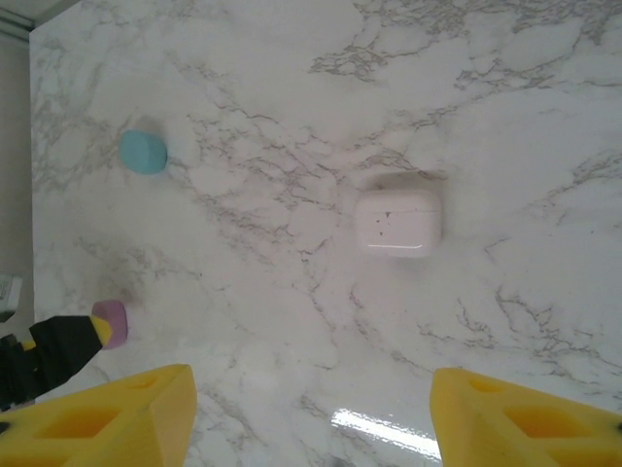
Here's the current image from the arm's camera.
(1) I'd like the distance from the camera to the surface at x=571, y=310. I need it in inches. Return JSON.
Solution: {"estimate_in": 8.3}
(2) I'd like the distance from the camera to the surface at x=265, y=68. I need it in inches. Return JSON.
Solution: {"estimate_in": 13.0}
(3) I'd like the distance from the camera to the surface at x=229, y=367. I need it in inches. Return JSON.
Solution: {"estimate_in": 14.4}
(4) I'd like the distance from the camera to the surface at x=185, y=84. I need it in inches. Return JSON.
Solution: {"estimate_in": 15.5}
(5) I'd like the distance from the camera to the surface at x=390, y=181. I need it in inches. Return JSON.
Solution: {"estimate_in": 10.6}
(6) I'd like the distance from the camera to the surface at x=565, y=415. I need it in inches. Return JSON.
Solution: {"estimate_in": 2.7}
